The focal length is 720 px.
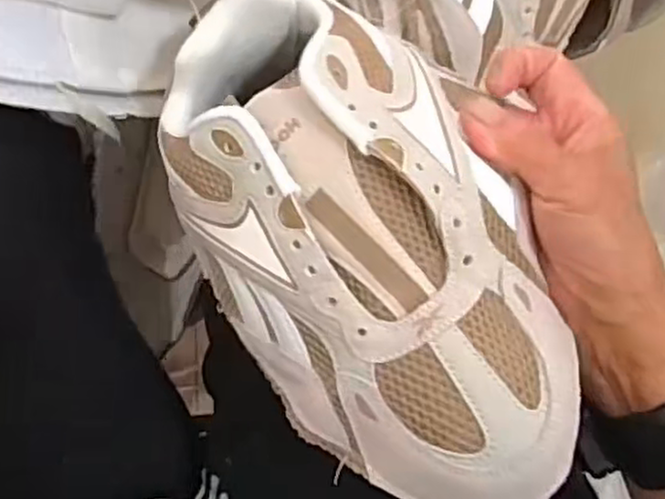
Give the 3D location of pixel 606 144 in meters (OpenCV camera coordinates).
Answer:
(0.116, -0.045, 0.313)

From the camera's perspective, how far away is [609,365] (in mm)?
318

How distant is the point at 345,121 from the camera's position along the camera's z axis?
0.282 metres

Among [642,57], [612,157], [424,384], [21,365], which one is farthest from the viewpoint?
[642,57]

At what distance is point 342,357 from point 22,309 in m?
0.224

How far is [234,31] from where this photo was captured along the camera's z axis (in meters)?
0.329

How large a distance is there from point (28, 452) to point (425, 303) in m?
0.265

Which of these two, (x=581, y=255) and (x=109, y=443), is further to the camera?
(x=109, y=443)

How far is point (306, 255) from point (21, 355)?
223mm

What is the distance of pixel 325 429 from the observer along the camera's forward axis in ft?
0.998

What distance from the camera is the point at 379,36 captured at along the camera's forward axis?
323 millimetres

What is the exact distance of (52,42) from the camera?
34.7cm

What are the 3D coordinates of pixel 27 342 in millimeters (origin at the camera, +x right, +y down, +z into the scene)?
(-180, 55, 417)

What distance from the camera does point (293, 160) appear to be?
11.64 inches

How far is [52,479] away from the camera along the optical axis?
417mm

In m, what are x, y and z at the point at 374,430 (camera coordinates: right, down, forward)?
(0.017, 0.072, 0.292)

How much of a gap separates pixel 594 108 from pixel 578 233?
61 mm

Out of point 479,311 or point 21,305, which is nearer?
point 479,311

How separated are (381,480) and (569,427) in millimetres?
78

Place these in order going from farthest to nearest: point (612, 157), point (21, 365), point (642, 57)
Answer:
1. point (642, 57)
2. point (21, 365)
3. point (612, 157)

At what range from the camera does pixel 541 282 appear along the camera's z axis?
1.013 feet

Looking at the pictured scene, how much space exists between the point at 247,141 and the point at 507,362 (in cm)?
13.3

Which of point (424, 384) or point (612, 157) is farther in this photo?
point (612, 157)
